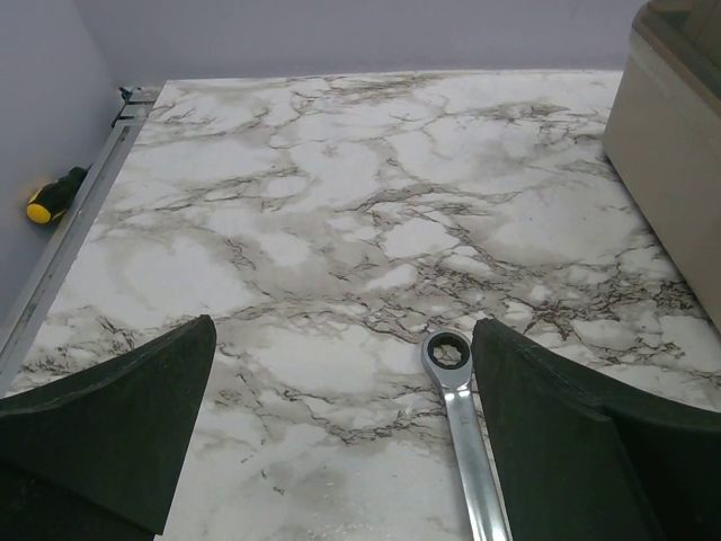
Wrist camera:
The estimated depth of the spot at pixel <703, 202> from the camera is 27.7 centimeters.
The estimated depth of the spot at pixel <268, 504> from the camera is 23.0 centimeters.
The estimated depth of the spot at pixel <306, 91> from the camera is 47.6 centimeters.
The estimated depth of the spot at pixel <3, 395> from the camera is 26.9 centimeters.
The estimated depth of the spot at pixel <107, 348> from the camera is 28.7 centimeters.
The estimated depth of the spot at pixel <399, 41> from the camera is 48.2 centimeters.
